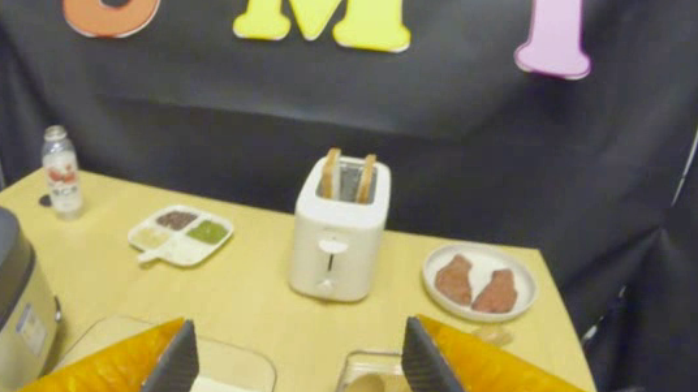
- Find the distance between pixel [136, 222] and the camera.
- 29.1 inches.
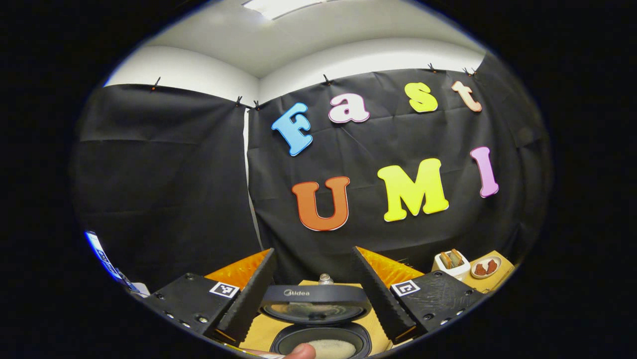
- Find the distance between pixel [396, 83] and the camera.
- 28.0 inches.
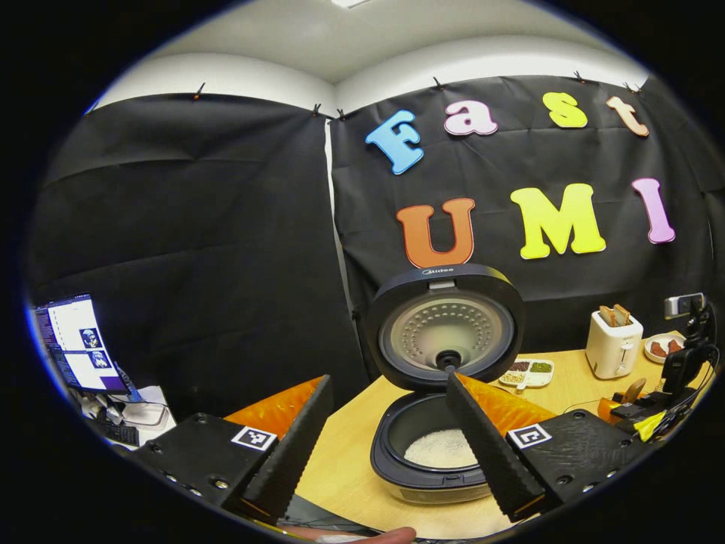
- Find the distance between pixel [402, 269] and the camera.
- 36.7 inches.
